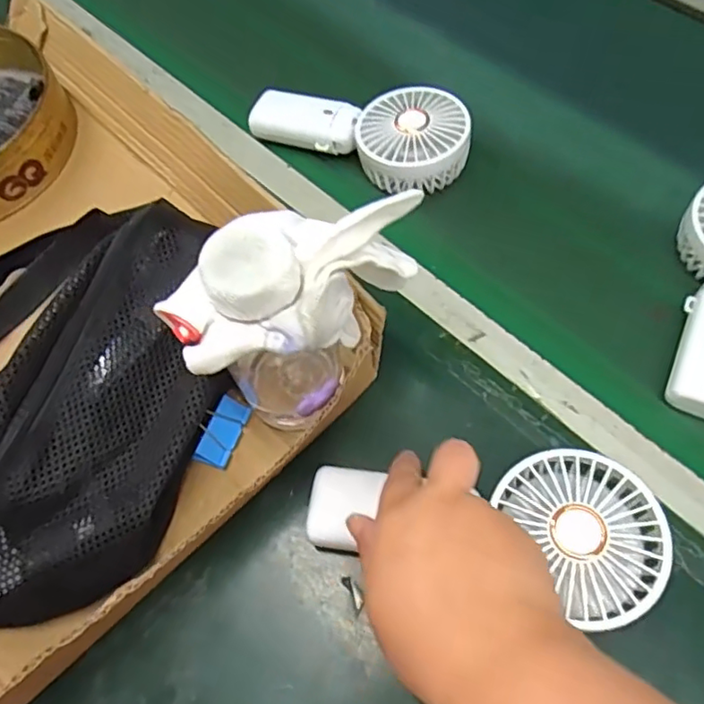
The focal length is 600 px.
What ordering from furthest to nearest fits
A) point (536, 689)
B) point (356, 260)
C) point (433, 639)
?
point (356, 260) → point (433, 639) → point (536, 689)

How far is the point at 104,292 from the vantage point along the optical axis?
0.359m

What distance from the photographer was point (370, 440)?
0.379 meters

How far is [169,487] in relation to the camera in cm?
34.5

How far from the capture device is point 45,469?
323 millimetres

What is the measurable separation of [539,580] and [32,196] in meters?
0.464

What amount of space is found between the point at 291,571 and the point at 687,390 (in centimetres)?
26.4

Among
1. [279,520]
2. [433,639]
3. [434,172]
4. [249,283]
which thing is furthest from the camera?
[434,172]

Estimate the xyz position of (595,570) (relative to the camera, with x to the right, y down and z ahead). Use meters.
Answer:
(0.119, 0.107, 0.295)

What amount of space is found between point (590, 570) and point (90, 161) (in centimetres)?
47.6

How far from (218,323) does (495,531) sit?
0.154 m

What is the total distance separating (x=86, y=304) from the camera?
0.355 m

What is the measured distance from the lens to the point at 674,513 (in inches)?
13.72

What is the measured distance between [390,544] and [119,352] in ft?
0.652

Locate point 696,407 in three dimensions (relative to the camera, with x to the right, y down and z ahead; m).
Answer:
(0.212, 0.035, 0.370)

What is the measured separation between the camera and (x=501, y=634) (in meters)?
0.216

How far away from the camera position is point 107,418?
0.345m

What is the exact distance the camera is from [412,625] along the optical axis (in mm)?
236

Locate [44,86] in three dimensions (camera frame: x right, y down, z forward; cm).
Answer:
(-24.2, -20.9, 47.1)

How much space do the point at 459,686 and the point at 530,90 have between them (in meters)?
0.524

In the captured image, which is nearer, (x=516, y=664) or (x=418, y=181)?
(x=516, y=664)

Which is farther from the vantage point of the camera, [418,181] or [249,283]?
[418,181]

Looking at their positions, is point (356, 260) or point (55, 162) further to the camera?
point (55, 162)
